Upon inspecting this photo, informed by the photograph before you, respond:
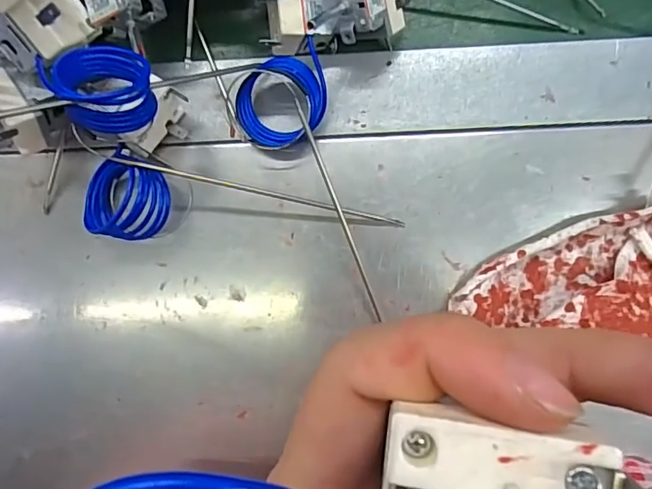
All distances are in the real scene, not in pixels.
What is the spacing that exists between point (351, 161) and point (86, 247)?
0.16 meters

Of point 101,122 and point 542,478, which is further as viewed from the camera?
point 101,122

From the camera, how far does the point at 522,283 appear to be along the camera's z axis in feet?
0.93

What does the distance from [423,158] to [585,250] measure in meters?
0.10

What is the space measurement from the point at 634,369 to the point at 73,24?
273mm

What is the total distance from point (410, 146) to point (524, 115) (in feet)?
0.22

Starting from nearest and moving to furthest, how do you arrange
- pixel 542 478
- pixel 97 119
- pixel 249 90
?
pixel 542 478 → pixel 97 119 → pixel 249 90

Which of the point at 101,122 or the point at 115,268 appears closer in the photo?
the point at 101,122

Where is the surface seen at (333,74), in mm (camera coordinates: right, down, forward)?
(4, -98, 298)

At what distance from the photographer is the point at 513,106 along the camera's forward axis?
0.29 m

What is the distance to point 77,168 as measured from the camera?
0.986 ft

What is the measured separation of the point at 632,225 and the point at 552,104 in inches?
3.11

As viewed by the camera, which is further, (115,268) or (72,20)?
(115,268)

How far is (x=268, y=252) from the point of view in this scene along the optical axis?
0.29 meters

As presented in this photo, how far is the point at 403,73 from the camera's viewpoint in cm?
29.5

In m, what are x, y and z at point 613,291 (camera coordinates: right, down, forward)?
(0.145, 0.024, 0.262)

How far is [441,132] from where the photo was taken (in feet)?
0.96

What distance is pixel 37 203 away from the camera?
297mm

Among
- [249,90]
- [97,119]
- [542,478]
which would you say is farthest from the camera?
[249,90]

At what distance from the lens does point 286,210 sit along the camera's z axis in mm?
293

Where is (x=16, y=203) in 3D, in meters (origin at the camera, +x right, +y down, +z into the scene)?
(-0.172, -0.023, 0.297)

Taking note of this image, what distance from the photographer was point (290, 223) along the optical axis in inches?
11.50

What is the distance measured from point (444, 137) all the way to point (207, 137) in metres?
0.13
